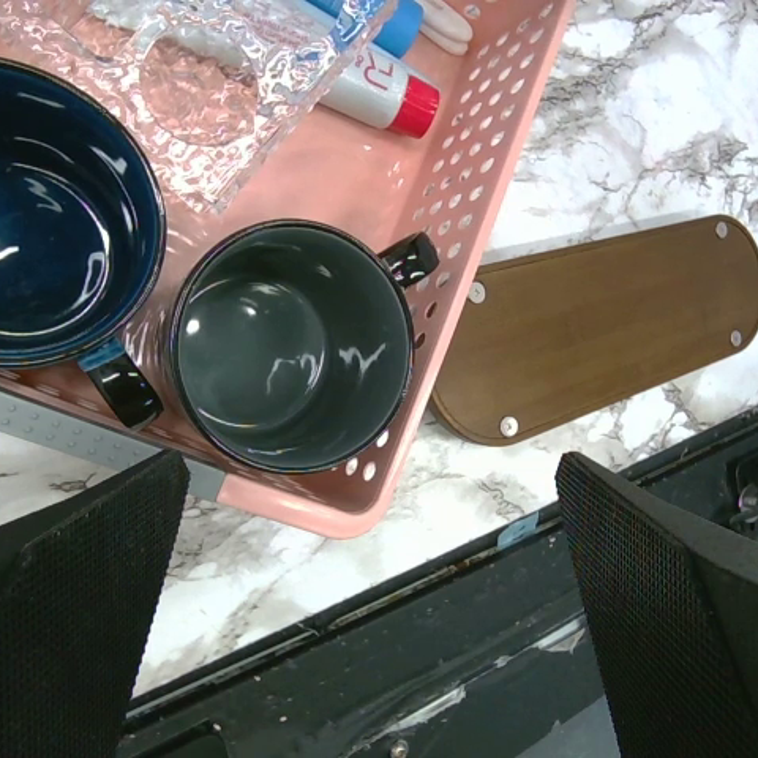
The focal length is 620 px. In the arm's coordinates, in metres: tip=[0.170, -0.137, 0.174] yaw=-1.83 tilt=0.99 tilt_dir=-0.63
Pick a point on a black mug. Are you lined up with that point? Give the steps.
Black mug: at (292, 330)
Spot straight below the gripper: (224, 434)
Error right in the picture ≈ 0.032 m
Error up in the picture ≈ 0.049 m
Picture right, in the arm's axes = (cos(yaw), sin(yaw)) = (cos(-1.83), sin(-1.83)) = (-0.256, -0.967)
Picture up, in the arm's axes = (-sin(yaw), cos(yaw)) = (0.967, -0.256)
Move = error right · picture right + error up · picture up = 0.032 · (-0.256, -0.967) + 0.049 · (0.967, -0.256) = (0.039, -0.043) m
Goal = tip + move = (0.170, -0.137) + (0.039, -0.043) = (0.209, -0.180) m
Distance to move = √(0.039² + (-0.043)²) = 0.058 m
Lined up (within 0.02 m)? 0.058 ≥ 0.02, so no
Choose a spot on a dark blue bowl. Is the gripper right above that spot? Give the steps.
Dark blue bowl: at (26, 213)
Spot straight below the gripper: (224, 434)
Error right in the picture ≈ -0.079 m
Error up in the picture ≈ 0.090 m
Picture right, in the arm's axes = (cos(yaw), sin(yaw)) = (cos(-1.83), sin(-1.83)) = (-0.256, -0.967)
Picture up, in the arm's axes = (-sin(yaw), cos(yaw)) = (0.967, -0.256)
Move = error right · picture right + error up · picture up = -0.079 · (-0.256, -0.967) + 0.090 · (0.967, -0.256) = (0.107, 0.053) m
Goal = tip + move = (0.170, -0.137) + (0.107, 0.053) = (0.277, -0.084) m
Distance to move = √(0.107² + 0.053²) = 0.119 m
Lined up (within 0.02 m)? 0.119 ≥ 0.02, so no
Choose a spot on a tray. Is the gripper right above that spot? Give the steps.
Tray: at (441, 182)
Spot straight below the gripper: (224, 434)
Error right in the picture ≈ 0.103 m
Error up in the picture ≈ 0.126 m
Picture right, in the arm's axes = (cos(yaw), sin(yaw)) = (cos(-1.83), sin(-1.83)) = (-0.256, -0.967)
Picture up, in the arm's axes = (-sin(yaw), cos(yaw)) = (0.967, -0.256)
Move = error right · picture right + error up · picture up = 0.103 · (-0.256, -0.967) + 0.126 · (0.967, -0.256) = (0.095, -0.132) m
Goal = tip + move = (0.170, -0.137) + (0.095, -0.132) = (0.265, -0.269) m
Distance to move = √(0.095² + (-0.132)²) = 0.163 m
Lined up (within 0.02 m)? 0.163 ≥ 0.02, so no
